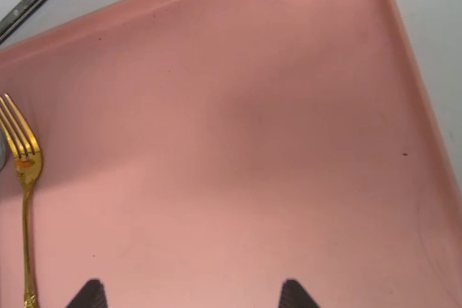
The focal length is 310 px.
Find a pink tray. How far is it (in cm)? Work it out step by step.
Location: (225, 107)
Edge pixels: (39, 294), (444, 153)
Size in the image = sqrt((444 - 39)**2 + (294 - 153)**2) = 429 px
True size ~ 26.9 cm
Distance from the camera = focal length * true size / size in the image = 310 * 26.9 / 429 = 19.4 cm
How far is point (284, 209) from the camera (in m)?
0.183
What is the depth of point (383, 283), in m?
0.161
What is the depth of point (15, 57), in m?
0.279
